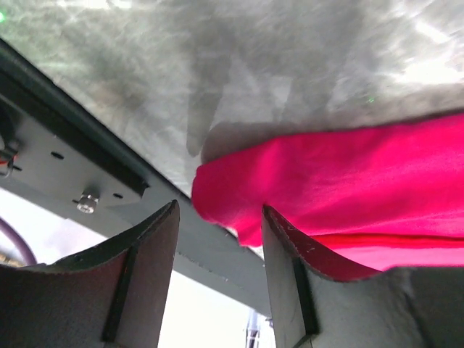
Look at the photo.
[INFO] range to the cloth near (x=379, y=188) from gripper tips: 7.6 centimetres.
